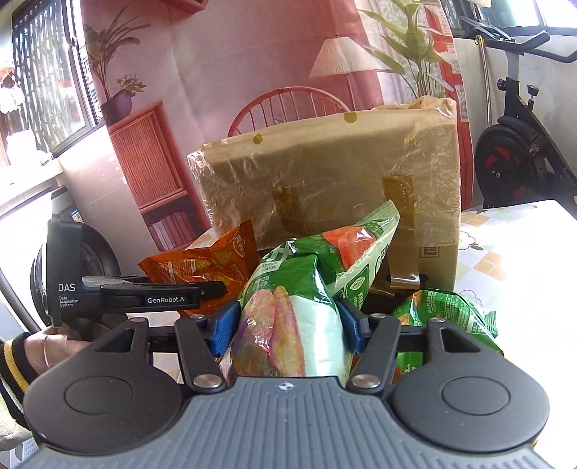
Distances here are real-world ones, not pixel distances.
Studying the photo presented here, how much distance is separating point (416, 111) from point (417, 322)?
0.17 meters

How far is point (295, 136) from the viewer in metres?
0.24

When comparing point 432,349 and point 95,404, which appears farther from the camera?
point 432,349

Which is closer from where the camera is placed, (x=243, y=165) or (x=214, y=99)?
(x=243, y=165)

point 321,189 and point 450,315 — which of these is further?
point 321,189

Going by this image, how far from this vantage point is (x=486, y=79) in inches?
38.90

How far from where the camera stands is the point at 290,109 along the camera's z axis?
0.78 m

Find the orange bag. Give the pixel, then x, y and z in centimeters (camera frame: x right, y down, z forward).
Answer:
(205,263), at (-8.1, 2.5, 25.9)

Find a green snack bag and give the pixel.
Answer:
[299,288]

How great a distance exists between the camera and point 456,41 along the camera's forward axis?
0.92 m

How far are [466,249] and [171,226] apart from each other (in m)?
0.81

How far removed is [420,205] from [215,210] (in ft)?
0.79

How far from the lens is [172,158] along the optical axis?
0.74 meters

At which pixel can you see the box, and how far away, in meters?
[324,188], 0.257 meters

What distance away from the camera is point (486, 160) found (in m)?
1.04

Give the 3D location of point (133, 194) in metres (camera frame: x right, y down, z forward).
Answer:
(-0.489, -0.139, 0.758)

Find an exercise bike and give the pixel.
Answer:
(522, 144)

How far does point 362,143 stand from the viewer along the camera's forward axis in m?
0.22

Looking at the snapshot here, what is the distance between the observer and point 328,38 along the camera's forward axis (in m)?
0.66

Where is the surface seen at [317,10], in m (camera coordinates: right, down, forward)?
(0.096, -0.711, 0.616)

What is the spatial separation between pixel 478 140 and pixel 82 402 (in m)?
1.54
